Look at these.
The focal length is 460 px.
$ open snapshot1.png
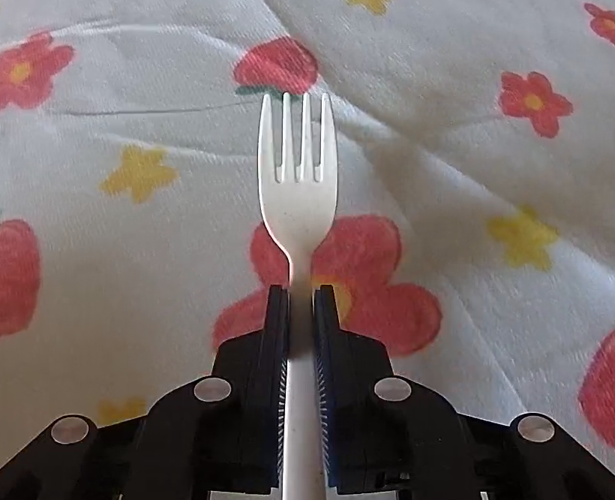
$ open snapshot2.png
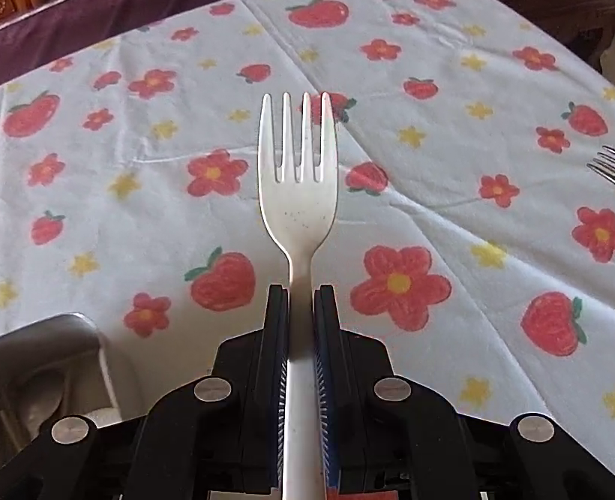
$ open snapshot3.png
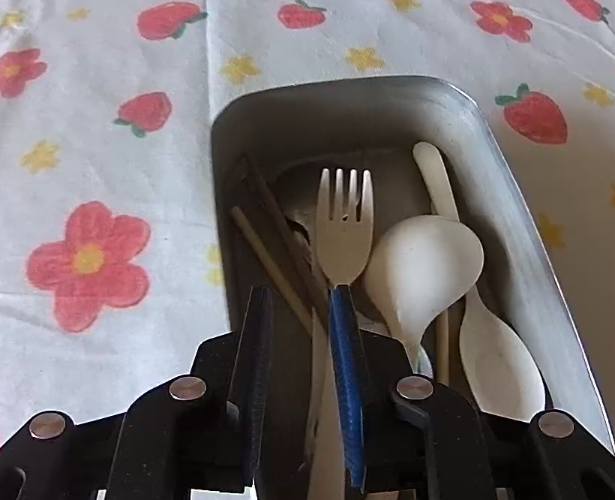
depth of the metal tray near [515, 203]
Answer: 0.176 m
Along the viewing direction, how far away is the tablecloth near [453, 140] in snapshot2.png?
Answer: 0.393 m
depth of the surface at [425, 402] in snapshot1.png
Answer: 0.081 m
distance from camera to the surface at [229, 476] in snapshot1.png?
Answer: 0.073 m
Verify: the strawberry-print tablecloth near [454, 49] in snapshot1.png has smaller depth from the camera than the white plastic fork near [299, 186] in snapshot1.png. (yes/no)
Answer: no
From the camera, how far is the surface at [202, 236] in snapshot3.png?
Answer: 0.222 m
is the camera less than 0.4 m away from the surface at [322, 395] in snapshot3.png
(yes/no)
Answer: yes
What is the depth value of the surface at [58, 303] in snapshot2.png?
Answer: 0.328 m
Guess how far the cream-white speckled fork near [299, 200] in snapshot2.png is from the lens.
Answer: 0.145 m
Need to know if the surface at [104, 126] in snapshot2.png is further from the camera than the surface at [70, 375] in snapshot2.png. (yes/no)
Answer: yes
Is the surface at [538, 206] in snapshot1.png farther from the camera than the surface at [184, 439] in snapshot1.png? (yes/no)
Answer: yes
